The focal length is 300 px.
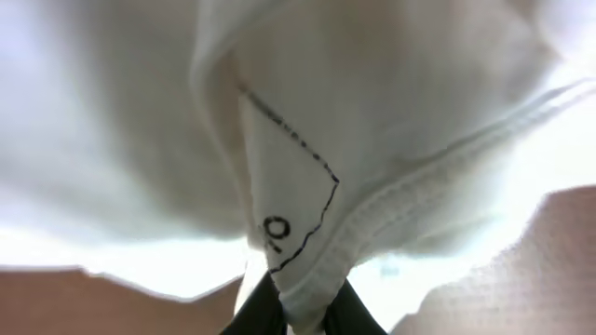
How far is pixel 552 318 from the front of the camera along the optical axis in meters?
0.137

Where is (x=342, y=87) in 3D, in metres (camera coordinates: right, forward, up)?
(0.015, 0.112, 0.030)

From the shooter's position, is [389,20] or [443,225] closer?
[389,20]

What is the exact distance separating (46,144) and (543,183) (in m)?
0.221

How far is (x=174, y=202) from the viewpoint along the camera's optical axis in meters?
0.152

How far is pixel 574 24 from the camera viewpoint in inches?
3.43

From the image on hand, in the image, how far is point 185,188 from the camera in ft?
0.484

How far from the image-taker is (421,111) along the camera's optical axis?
0.113 metres

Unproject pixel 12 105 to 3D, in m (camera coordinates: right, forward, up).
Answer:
(-0.134, 0.140, 0.029)

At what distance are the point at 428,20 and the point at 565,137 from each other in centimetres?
6.3

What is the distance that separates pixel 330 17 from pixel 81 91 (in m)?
0.114

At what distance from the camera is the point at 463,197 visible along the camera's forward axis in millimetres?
120

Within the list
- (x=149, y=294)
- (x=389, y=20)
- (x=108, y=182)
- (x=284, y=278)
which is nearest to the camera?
(x=284, y=278)

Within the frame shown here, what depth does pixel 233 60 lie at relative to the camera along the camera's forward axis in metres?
0.115

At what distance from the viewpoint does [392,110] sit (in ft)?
0.374

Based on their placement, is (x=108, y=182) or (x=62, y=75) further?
(x=108, y=182)

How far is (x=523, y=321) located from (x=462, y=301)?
30 mm

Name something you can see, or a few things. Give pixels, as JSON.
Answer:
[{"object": "white label", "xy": [285, 200]}]
